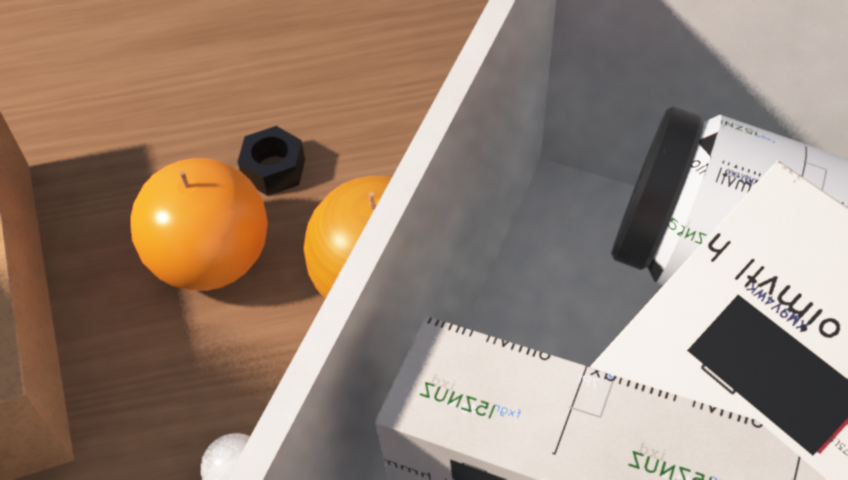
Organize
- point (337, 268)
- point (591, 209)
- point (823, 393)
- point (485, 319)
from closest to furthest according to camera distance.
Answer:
point (823, 393) → point (337, 268) → point (485, 319) → point (591, 209)

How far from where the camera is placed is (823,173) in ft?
1.230

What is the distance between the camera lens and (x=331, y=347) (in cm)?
31.5

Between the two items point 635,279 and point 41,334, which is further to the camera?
point 635,279

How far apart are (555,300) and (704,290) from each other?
18.9 cm

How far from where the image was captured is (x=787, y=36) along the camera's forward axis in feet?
1.461

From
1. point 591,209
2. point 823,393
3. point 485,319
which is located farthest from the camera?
point 591,209

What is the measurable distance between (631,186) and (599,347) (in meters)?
0.103

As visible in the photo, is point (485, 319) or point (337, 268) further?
point (485, 319)

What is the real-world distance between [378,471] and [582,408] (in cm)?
13.4

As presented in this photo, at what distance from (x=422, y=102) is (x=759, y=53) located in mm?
209

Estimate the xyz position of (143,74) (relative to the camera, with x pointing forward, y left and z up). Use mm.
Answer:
(623, 169, 100)

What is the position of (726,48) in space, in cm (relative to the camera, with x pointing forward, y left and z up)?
(46.3, -13.5, 8.6)

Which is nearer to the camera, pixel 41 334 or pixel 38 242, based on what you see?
pixel 41 334

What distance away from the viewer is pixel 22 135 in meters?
0.597

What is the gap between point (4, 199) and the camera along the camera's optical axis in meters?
0.493

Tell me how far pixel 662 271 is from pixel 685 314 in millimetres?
61

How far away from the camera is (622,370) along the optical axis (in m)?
0.333

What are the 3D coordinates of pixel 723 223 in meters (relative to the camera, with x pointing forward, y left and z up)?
(0.336, -0.097, 0.005)

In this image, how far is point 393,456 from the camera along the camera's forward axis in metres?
0.337

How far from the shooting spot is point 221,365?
1.659 feet

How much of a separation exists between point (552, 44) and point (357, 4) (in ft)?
0.630

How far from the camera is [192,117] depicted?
602 millimetres
